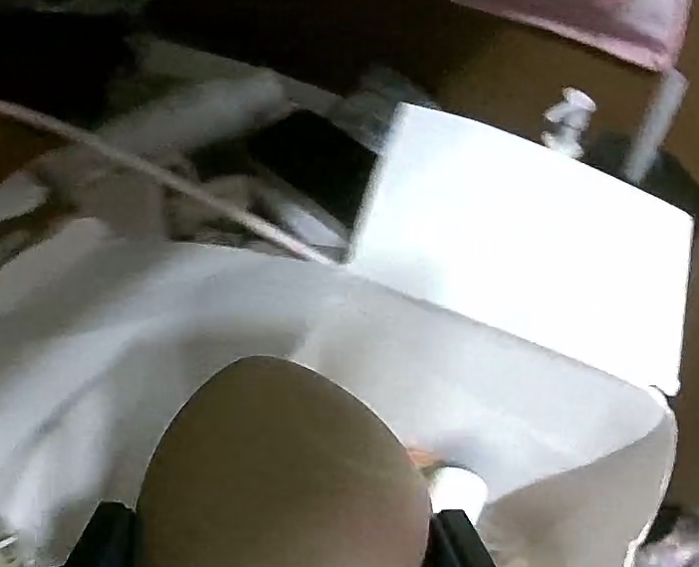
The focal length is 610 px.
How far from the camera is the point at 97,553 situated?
0.088 meters

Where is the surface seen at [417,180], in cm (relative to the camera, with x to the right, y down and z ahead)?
(2.6, -3.9, 22.8)

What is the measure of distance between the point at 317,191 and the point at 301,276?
7.52 inches

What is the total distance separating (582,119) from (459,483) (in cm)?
23.6

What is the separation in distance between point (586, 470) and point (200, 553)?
0.214m

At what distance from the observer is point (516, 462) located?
27.9 centimetres

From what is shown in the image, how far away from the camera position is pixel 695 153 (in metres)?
0.409

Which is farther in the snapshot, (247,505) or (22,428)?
(22,428)

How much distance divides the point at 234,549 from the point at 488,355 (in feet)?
0.530

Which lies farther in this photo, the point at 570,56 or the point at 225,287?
the point at 570,56

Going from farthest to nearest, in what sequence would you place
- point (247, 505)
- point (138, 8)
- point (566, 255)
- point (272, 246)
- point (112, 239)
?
point (138, 8), point (272, 246), point (112, 239), point (566, 255), point (247, 505)

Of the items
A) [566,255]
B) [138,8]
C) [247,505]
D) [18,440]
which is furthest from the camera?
[138,8]

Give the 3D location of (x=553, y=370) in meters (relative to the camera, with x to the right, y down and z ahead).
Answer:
(0.082, 0.033, 0.235)

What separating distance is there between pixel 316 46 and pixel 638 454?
45.0 cm

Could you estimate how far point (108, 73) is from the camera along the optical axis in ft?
1.526

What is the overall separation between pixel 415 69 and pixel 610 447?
0.365 meters

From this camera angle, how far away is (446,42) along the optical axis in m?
0.471

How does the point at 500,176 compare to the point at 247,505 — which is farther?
the point at 500,176

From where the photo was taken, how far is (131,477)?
16.9 centimetres

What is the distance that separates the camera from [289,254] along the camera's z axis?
327mm

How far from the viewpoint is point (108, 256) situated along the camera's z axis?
0.908 feet

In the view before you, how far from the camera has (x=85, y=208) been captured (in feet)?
1.004

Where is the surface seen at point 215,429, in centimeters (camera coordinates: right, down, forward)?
(-2.5, 2.7, 11.1)
